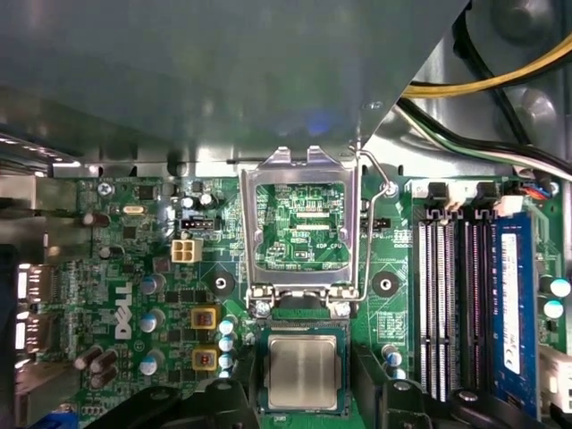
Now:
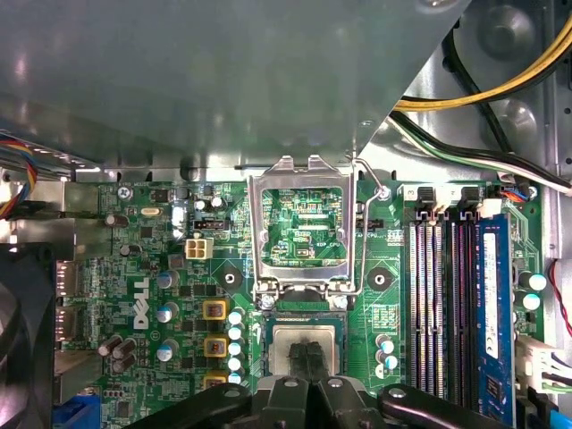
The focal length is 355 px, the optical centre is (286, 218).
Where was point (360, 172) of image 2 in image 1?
[364, 166]
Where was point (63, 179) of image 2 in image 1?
[39, 174]
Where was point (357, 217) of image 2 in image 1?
[362, 216]
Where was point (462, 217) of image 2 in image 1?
[477, 216]
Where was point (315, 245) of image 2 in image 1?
[314, 246]
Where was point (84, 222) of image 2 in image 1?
[59, 221]
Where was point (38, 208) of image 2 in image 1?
[6, 206]
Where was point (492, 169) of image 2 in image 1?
[508, 163]
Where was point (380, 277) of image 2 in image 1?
[386, 282]
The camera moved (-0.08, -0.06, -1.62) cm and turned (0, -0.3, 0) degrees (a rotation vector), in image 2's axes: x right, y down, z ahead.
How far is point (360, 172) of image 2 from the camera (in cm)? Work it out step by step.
In image 1: (364, 166)
Lens distortion: small
Without the rotation = (364, 166) rotated by (0, 0.3, 0) degrees = (366, 166)
Shift in x = 366 - 360 = 6 px, too small to triangulate
Depth ≈ 18.6 cm
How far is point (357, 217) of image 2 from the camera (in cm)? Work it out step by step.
In image 1: (362, 216)
Lens distortion: small
Without the rotation = (362, 216) rotated by (0, 0.3, 0) degrees = (364, 216)
Shift in x = 364 - 357 = 7 px, too small to triangulate
Depth ≈ 17.5 cm
